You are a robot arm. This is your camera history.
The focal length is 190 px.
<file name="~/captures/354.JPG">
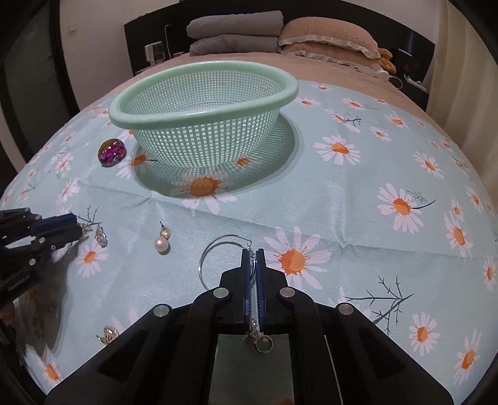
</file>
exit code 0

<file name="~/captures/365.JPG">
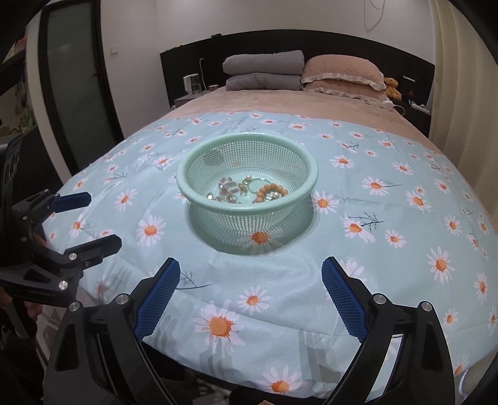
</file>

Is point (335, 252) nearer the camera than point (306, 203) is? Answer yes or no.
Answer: yes
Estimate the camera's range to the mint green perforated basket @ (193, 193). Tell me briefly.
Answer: Looks like 9.0 in.
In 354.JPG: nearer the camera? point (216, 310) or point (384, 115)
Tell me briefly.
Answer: Point (216, 310) is closer to the camera.
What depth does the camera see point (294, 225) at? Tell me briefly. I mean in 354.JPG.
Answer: Somewhere near 5.8 in.
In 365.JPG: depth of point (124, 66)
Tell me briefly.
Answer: Roughly 49.3 in from the viewpoint.
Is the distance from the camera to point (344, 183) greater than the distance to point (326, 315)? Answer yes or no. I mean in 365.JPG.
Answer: yes
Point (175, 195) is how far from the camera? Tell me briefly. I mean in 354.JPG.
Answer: I'd say 6.5 in.
